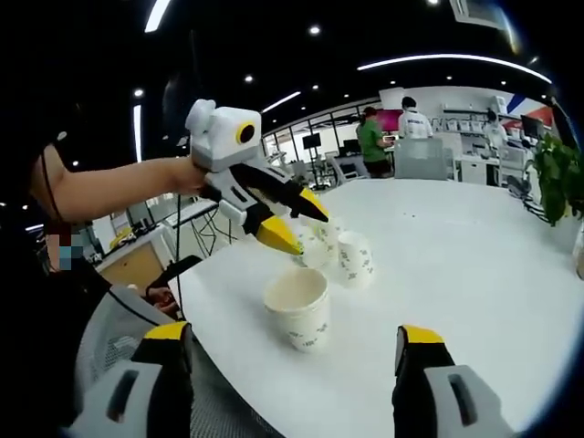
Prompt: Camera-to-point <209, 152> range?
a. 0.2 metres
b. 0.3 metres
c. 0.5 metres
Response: a

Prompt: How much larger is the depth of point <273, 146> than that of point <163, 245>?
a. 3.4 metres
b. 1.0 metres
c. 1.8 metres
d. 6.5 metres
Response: a

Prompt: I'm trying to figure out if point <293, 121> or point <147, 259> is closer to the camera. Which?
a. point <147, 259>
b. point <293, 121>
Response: a

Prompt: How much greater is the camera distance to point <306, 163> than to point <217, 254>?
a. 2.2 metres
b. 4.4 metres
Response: b

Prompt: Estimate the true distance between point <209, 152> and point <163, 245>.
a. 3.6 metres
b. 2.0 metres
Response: b

